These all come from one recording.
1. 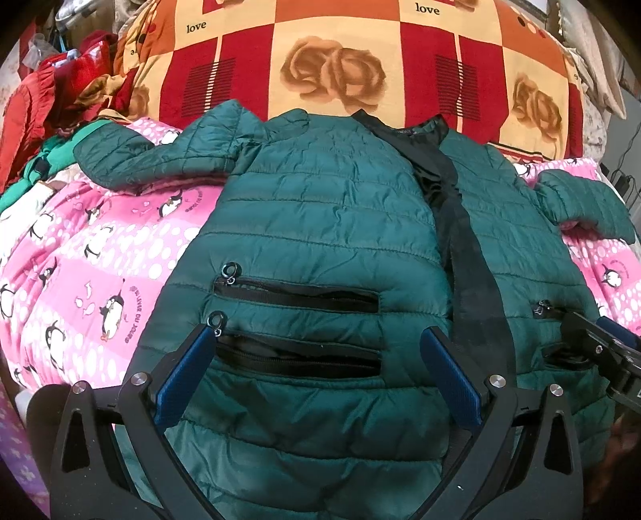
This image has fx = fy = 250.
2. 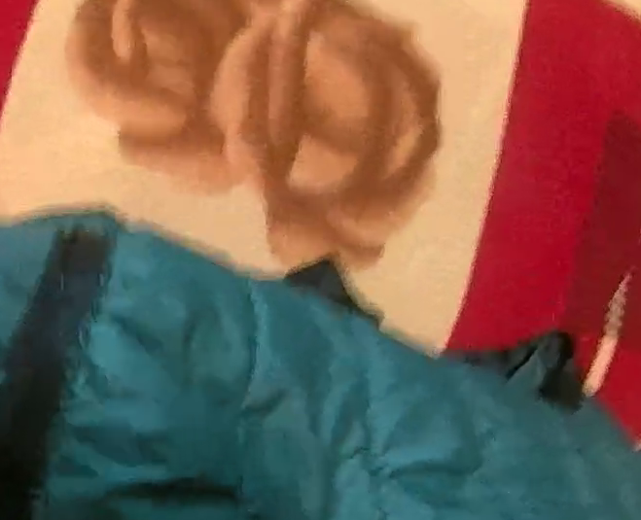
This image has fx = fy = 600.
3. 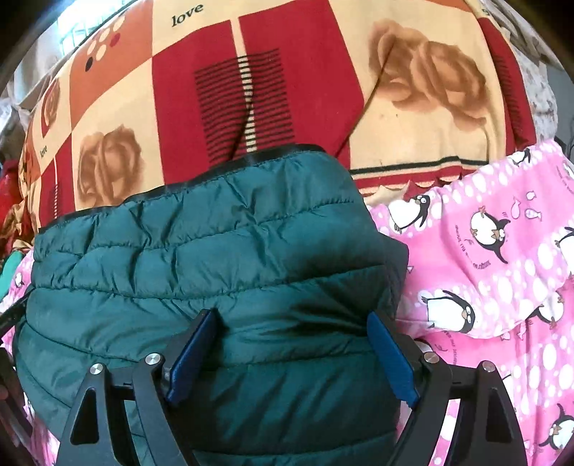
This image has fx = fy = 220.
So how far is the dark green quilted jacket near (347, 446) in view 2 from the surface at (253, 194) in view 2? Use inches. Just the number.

7.0

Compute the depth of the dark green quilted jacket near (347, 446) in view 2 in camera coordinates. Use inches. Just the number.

6.0

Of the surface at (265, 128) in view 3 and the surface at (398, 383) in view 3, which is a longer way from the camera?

surface at (265, 128) in view 3

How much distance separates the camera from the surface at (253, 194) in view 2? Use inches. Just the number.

12.0

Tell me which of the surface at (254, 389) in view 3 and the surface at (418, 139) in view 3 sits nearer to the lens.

surface at (254, 389) in view 3

